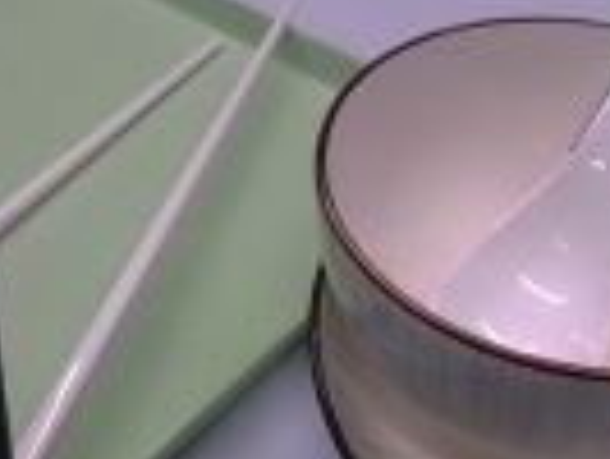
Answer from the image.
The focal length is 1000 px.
What's the depth to the surface at <543, 80>?
I'd say 248 millimetres.
Now determine: the surface at <43, 286> or the surface at <401, 401>, which is farther from the camera?
Farther: the surface at <43, 286>
The surface at <341, 158> is how far from the camera?
Roughly 216 millimetres.
Which one is more in the foreground, the surface at <162, 126> or the surface at <176, 355>?
It's the surface at <176, 355>.
Work out how far the surface at <543, 80> is from the surface at <98, 149>.
Roughly 140 millimetres.
Work out how far the surface at <98, 149> is from the camera's viewpoint.
About 315 millimetres from the camera.
How far is the surface at <162, 126> to the surface at <341, 158>?
About 122 millimetres apart.
